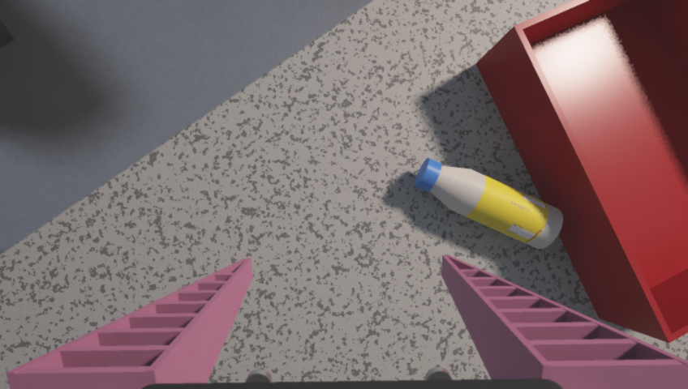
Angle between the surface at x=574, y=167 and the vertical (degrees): 0
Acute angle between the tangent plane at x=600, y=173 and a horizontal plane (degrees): 0
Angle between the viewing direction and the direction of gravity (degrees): 6
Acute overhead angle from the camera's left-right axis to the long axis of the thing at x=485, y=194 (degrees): 24
